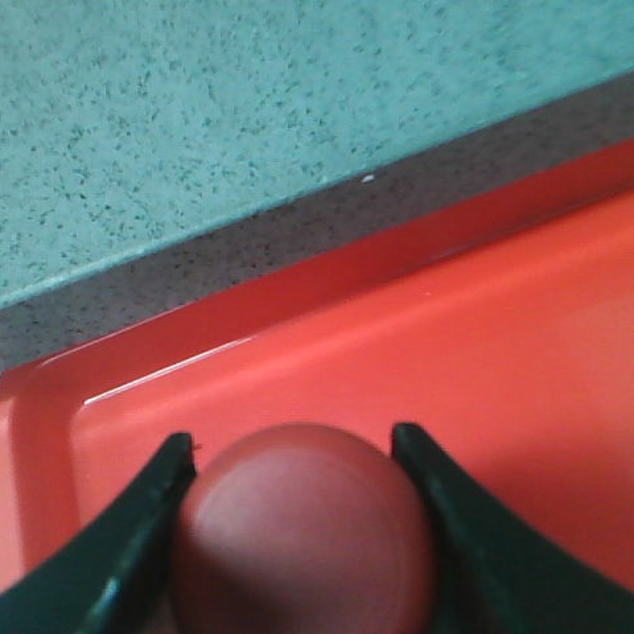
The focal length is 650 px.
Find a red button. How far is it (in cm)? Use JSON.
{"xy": [305, 528], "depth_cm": 8.2}
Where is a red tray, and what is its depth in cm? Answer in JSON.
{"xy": [556, 342], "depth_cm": 26.4}
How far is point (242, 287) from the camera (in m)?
0.261
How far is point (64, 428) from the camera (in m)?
0.290
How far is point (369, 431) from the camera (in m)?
0.263
